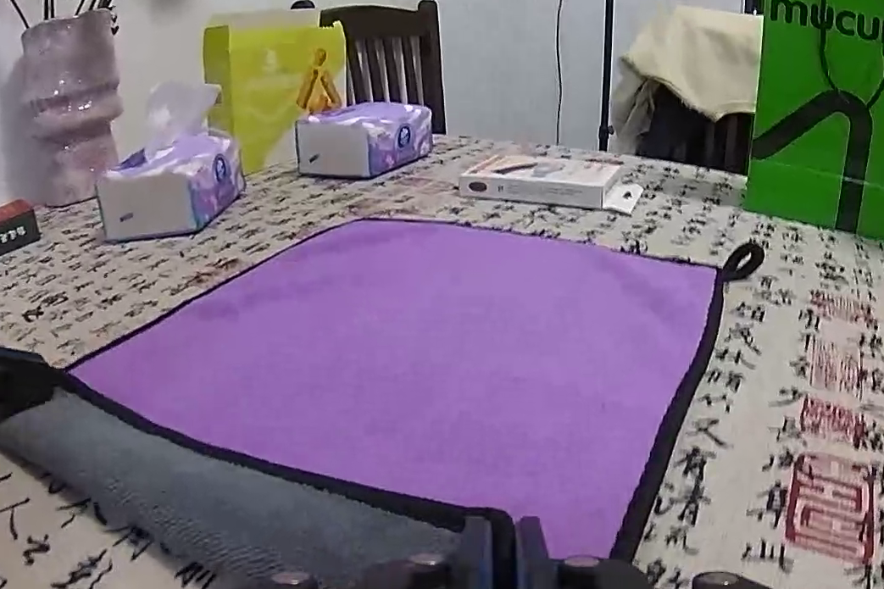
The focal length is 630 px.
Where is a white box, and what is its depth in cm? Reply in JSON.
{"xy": [534, 179], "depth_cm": 53.0}
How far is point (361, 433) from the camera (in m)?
0.243
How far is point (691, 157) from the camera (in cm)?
135.6
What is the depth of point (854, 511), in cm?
20.8
